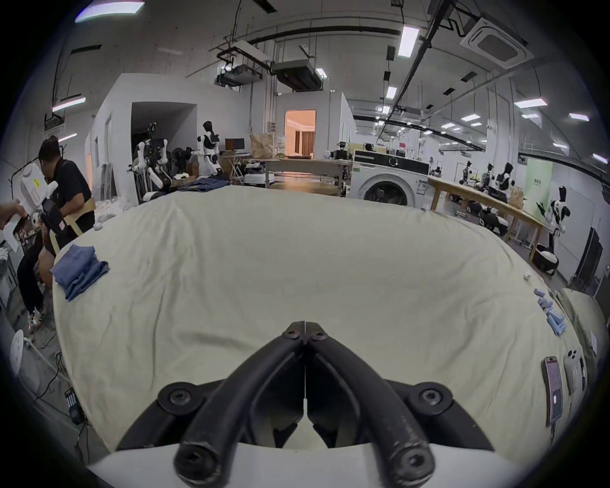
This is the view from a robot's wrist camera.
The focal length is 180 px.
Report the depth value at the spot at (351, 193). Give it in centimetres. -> That's 132.9 cm.
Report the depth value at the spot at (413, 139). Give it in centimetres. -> That's 573.8 cm.
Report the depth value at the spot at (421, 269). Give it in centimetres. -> That's 35.0 cm.
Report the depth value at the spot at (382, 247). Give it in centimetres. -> That's 43.4 cm.
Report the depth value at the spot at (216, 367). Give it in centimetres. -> That's 15.9 cm.
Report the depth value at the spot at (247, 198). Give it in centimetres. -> That's 81.4 cm.
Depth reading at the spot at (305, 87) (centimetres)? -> Its depth is about 450.6 cm.
